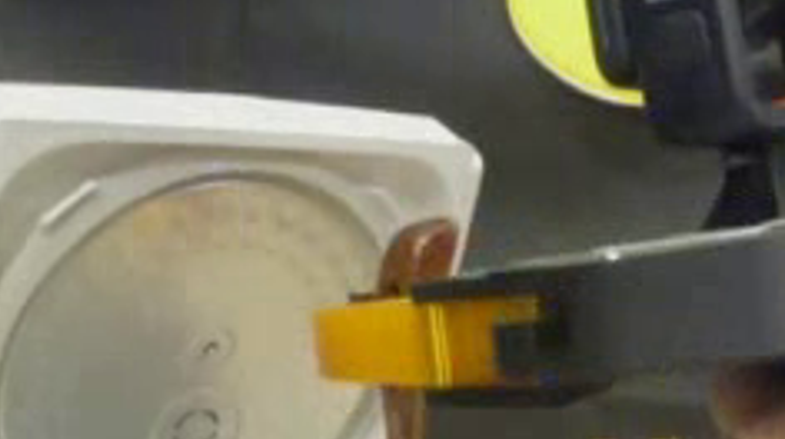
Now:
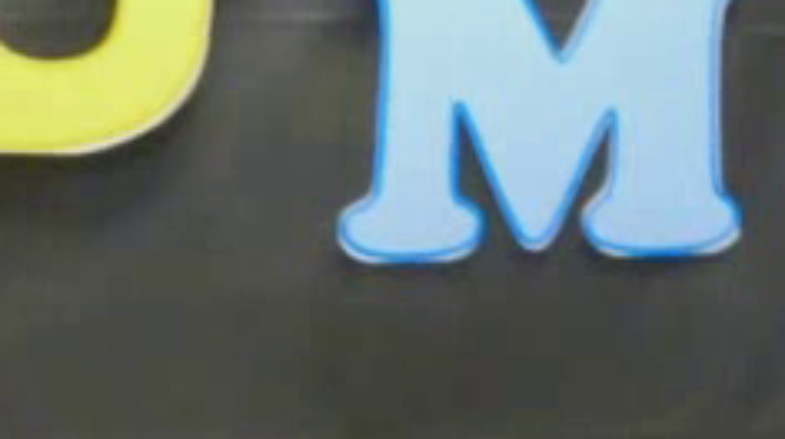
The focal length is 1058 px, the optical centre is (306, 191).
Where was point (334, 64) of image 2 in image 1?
out of view
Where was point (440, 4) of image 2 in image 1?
out of view
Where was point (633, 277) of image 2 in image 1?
out of view
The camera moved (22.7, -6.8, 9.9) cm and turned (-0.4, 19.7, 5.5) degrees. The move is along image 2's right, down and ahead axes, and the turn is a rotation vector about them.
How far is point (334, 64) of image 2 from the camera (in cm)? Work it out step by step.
In image 1: out of view, so can't triangulate
Depth by eye ≈ 89.4 cm
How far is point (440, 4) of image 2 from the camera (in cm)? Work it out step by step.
In image 1: out of view, so can't triangulate
Depth by eye ≈ 88.9 cm
